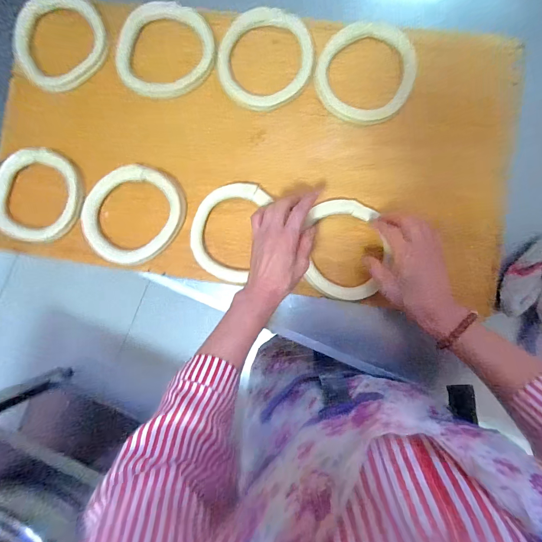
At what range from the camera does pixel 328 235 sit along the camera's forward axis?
45.4cm

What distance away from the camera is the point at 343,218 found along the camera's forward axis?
448mm

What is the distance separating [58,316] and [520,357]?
1585mm

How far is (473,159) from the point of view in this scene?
1.390 ft

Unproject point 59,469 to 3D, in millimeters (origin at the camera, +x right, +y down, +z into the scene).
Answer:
(-697, 655, 1046)

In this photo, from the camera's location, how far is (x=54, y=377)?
3.986 ft

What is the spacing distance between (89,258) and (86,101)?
9.87 inches

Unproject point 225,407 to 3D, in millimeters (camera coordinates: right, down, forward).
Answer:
(-46, 139, 317)

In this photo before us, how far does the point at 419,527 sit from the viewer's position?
16.9 centimetres

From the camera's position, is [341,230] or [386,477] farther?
[341,230]

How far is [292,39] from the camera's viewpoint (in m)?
0.450

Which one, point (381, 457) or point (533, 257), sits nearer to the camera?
point (381, 457)

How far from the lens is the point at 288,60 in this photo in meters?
0.454

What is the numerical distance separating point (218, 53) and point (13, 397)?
123.3 centimetres

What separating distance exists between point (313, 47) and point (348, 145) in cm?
15.6

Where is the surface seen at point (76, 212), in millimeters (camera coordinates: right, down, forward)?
(-310, -95, 493)

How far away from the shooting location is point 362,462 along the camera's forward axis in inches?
7.98

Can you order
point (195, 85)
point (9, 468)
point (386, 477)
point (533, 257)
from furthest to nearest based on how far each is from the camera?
point (9, 468) → point (195, 85) → point (533, 257) → point (386, 477)

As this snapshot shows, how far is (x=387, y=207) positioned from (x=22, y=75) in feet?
2.027

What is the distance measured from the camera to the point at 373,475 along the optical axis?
0.638ft

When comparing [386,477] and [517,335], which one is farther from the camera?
[517,335]

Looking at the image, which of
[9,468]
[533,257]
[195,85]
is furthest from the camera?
[9,468]

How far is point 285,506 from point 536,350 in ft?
1.394
